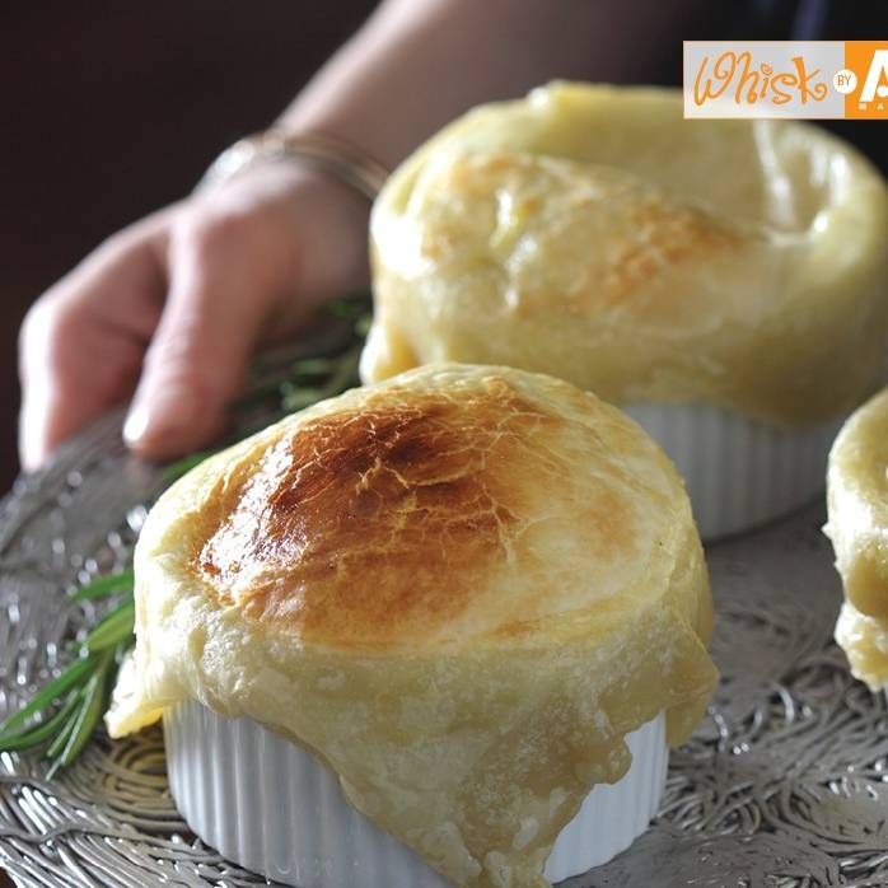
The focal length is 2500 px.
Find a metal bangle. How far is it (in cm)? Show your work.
Position in the image: (302, 153)
Edge pixels: (220, 155), (386, 171)
Size in the image = sqrt((386 - 220)^2 + (171 - 155)^2) = 167 px
Actual size: about 5.0 cm
Distance from the camera = focal length * actual size / size in the image = 2500 * 5.0 / 167 = 74.9 cm
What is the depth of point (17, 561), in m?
0.597
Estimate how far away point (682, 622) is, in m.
0.497
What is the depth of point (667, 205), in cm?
60.5
